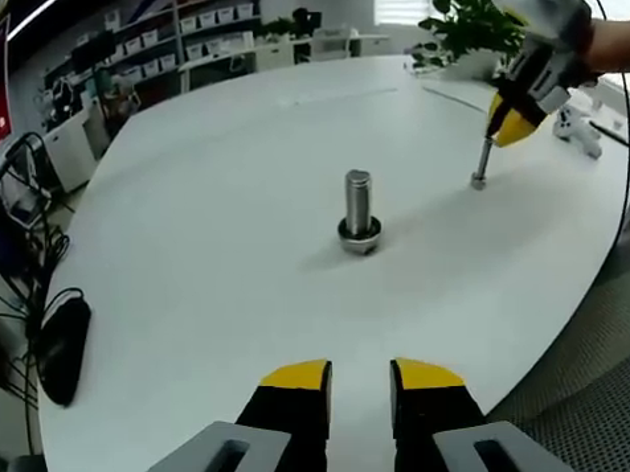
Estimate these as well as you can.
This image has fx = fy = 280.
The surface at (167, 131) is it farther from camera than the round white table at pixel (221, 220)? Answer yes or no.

yes

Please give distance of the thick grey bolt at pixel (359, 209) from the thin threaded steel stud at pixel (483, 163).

177 millimetres

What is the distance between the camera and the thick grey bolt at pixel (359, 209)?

212 millimetres

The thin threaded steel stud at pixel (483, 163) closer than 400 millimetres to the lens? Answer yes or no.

yes

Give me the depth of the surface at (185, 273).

242 millimetres

